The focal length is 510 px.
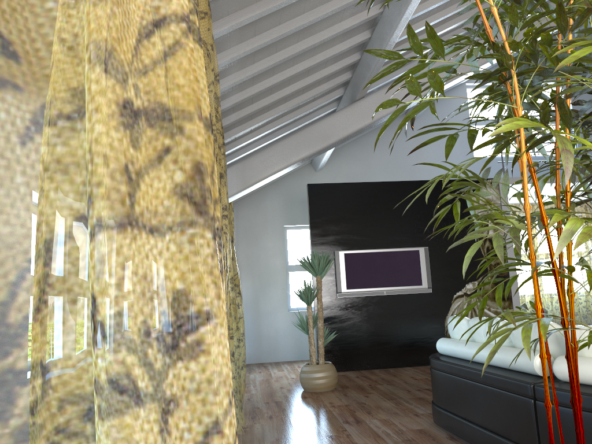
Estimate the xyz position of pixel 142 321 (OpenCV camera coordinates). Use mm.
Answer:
(-3454, 2244, 11537)

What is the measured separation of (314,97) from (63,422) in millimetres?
9905

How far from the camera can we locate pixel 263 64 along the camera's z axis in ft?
13.6

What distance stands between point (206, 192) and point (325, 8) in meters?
7.46

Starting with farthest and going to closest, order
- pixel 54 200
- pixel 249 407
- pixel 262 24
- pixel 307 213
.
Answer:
pixel 54 200 > pixel 307 213 > pixel 249 407 > pixel 262 24

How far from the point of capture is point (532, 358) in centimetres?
269

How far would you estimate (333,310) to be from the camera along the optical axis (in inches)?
276

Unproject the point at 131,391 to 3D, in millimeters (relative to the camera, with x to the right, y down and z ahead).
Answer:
(-3793, 3900, 11824)

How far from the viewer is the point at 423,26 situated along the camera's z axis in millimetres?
5309

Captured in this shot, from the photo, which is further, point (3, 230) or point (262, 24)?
point (3, 230)

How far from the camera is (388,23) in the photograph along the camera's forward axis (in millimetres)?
4363

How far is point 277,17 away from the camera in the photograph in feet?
11.9

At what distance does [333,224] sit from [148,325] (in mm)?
6158

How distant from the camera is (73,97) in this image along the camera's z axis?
40.7 feet

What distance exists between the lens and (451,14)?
17.8 feet

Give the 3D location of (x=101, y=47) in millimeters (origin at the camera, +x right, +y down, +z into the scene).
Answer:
(-4069, -3658, 10724)

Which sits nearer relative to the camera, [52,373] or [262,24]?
[262,24]

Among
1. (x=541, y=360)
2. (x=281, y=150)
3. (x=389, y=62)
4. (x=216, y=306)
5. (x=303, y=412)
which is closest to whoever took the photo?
(x=541, y=360)

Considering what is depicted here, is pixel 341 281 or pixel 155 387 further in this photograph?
pixel 155 387

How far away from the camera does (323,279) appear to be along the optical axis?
7067 mm

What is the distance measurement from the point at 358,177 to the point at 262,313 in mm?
2902

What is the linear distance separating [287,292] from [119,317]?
5664 millimetres

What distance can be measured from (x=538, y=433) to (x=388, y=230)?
4819 mm
